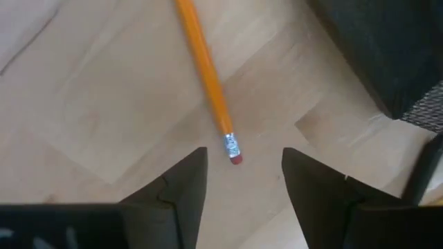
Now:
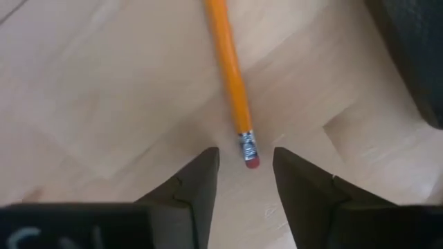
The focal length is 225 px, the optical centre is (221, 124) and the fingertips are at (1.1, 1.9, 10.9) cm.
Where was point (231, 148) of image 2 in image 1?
[217, 149]
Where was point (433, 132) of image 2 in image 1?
[389, 122]
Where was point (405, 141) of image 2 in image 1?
[367, 130]
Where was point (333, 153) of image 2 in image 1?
[306, 145]
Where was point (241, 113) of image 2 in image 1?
[222, 118]
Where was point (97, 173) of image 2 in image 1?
[103, 179]
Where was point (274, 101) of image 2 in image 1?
[250, 107]
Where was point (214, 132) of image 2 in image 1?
[202, 137]
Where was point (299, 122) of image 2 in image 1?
[273, 122]
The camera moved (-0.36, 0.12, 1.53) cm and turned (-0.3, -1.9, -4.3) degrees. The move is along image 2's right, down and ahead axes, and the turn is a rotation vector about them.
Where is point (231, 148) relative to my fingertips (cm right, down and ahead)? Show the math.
Match in image 1: (217, 149)
Lens distortion: small
Corrected for the turn = (217, 149) rotated by (0.3, 1.9, 4.3) degrees = (223, 148)
Disparity in x = 223 − 231 = -8 px, too small to triangulate
Estimated depth ≈ 9.6 cm
Right of the camera = (x − centre x) × depth / focal length = (231 − 221) × 9.6 / 225 = 0.4 cm
Down from the camera = (y − centre y) × depth / focal length = (148 − 124) × 9.6 / 225 = 1.0 cm
Offset = (right, down, depth) − fingertips = (0.4, 1.0, 9.6) − (1.1, 1.9, 10.9) = (-0.7, -0.9, -1.3) cm
Would the fingertips close on that exact spot? maybe
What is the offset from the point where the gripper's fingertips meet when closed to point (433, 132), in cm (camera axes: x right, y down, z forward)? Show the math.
Match in image 1: (389, 122)
Lens distortion: small
Corrected for the turn = (389, 122) rotated by (0.3, 1.9, 4.3) degrees = (401, 134)
Disparity in x = 401 − 433 = -32 px
Pixels from centre = 401 − 221 = 180 px
Depth = (focal length × move right − pixels from centre × move ahead) / disparity = (225 × (-0.36) − 180 × 1.53) / (-32) = (-81 − 275.4) / (-32) = -356.4 / (-32) = 11.1 cm
Right of the camera = (x − centre x) × depth / focal length = (433 − 221) × 11.1 / 225 = 10.5 cm
Down from the camera = (y − centre y) × depth / focal length = (132 − 124) × 11.1 / 225 = 0.4 cm
Offset = (right, down, depth) − fingertips = (10.5, 0.4, 11.1) − (1.1, 1.9, 10.9) = (9.4, -1.5, 0.2) cm
Would the fingertips close on that exact spot? no
